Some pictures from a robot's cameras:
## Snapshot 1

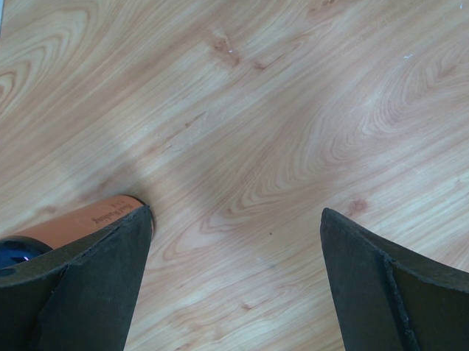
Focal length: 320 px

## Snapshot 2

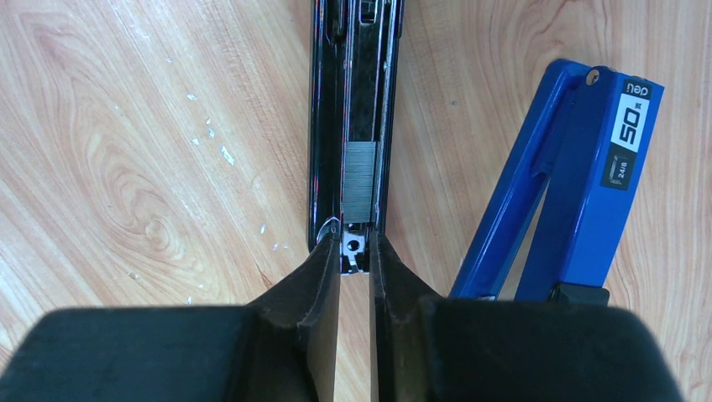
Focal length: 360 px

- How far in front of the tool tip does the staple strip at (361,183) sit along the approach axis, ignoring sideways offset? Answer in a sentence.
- The axial distance from the jaws to the staple strip at (361,183) is 0.014 metres.
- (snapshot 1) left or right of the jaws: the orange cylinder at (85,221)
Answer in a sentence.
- To center on the orange cylinder at (85,221), the arm must translate left.
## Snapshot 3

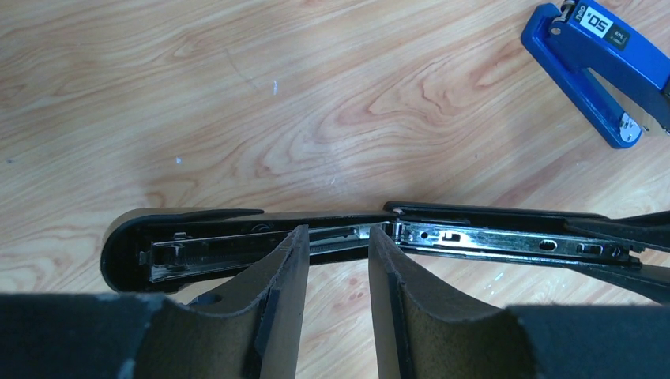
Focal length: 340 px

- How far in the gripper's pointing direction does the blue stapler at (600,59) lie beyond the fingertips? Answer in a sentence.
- Along where the gripper points, the separation between its tips and the blue stapler at (600,59) is 0.129 metres.
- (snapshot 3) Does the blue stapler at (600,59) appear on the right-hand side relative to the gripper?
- yes
